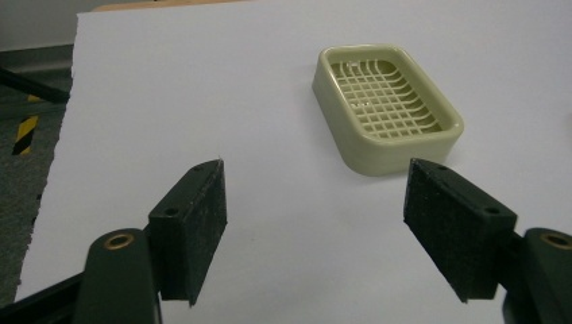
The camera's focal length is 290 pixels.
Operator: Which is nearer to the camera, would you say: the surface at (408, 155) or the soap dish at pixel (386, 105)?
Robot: The surface at (408, 155).
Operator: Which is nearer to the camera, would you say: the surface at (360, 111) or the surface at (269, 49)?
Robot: The surface at (360, 111).
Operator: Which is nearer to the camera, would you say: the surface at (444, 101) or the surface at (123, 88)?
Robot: The surface at (444, 101).
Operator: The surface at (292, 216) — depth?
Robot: 8 inches.
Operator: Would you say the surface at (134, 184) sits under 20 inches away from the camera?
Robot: Yep.
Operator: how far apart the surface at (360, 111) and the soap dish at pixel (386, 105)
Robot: 1 inch.
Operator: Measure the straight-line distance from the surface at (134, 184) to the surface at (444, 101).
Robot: 9 inches.
